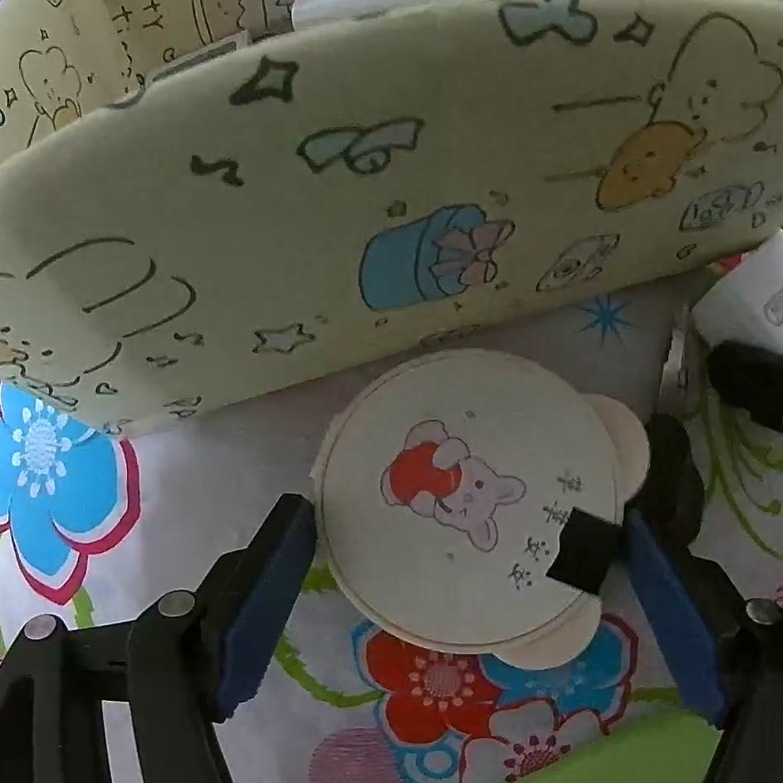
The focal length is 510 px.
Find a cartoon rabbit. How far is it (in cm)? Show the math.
Position in the image: (437, 477)
Edge pixels: (398, 453), (496, 509)
Apparent span = sqrt((496 - 398)^2 + (509 - 453)^2) = 113 px
True span: about 2.7 cm
Depth = focal length * true span / apparent span = 510 * 2.7 / 113 = 12.2 cm
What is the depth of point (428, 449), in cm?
12.1
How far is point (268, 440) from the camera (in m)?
0.13
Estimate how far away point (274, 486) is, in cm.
12.6
